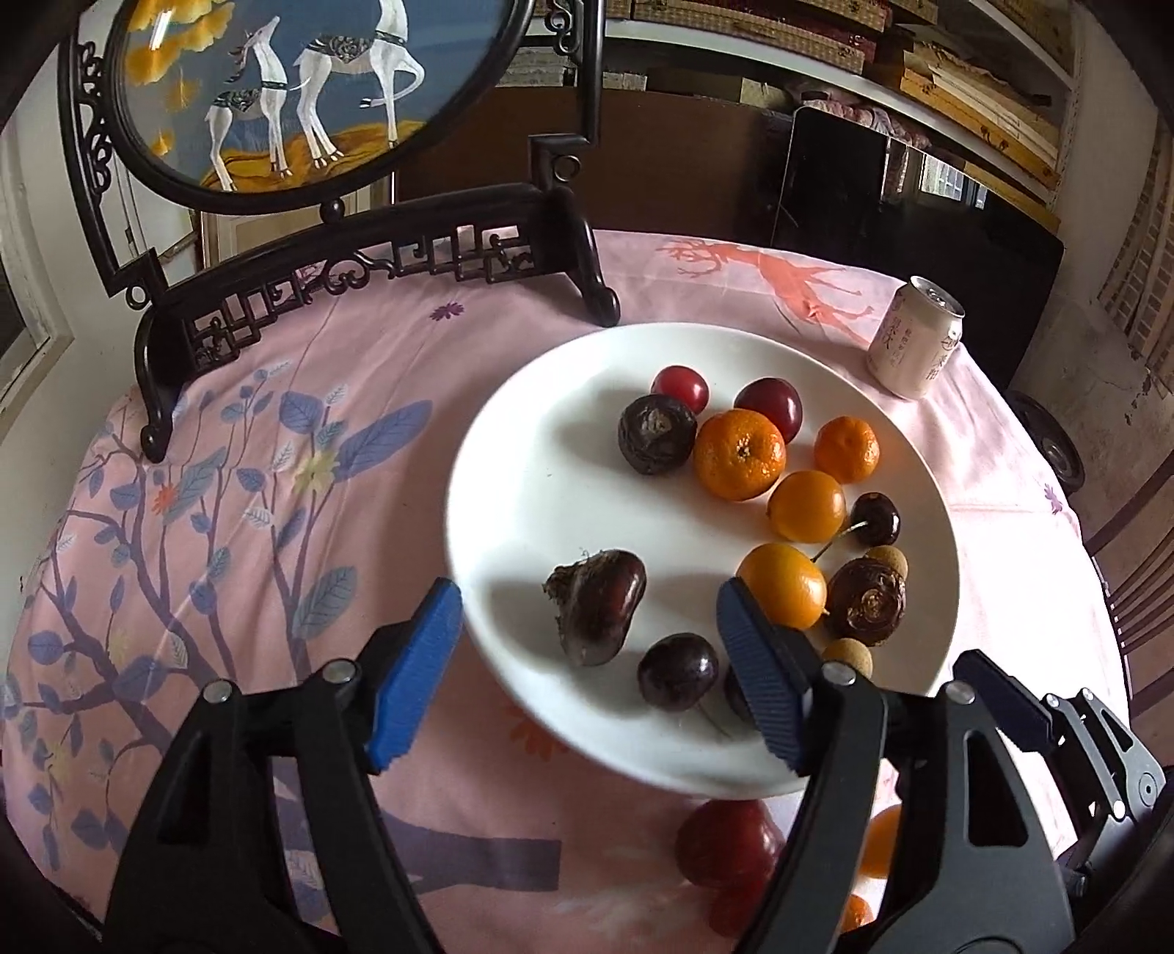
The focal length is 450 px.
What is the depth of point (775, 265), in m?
0.430
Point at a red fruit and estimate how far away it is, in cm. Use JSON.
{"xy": [679, 382], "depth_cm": 23.4}
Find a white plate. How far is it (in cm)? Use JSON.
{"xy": [544, 492], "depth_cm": 21.9}
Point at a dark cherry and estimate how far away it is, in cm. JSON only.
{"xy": [679, 671], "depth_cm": 14.4}
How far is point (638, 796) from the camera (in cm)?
13.7
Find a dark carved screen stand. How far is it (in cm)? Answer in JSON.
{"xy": [519, 230], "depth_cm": 32.1}
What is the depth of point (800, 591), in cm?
15.8
